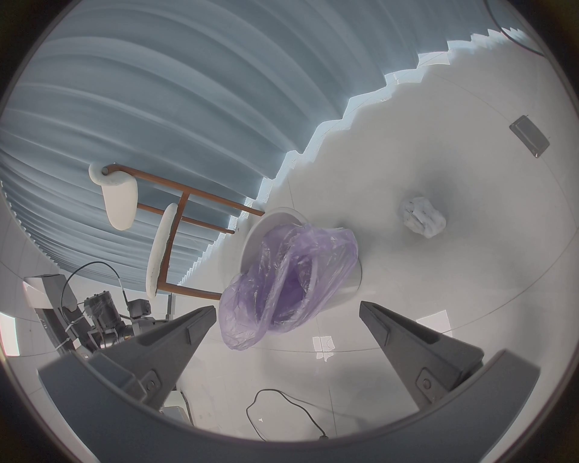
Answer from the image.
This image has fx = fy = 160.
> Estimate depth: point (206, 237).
In camera coordinates, point (206, 237) has a depth of 1127 millimetres.
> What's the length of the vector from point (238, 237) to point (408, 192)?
In the real scene, point (238, 237) and point (408, 192) are separated by 885 millimetres, point to point.
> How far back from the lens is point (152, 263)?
From where the picture was taken, point (152, 263) is about 379 millimetres away.
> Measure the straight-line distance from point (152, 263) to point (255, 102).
A string stretched from point (152, 263) to point (255, 102) would measure 621 millimetres.
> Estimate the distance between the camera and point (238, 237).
The photo places point (238, 237) at a depth of 947 millimetres.
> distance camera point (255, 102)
From the lens, point (255, 102) is about 436 millimetres away.
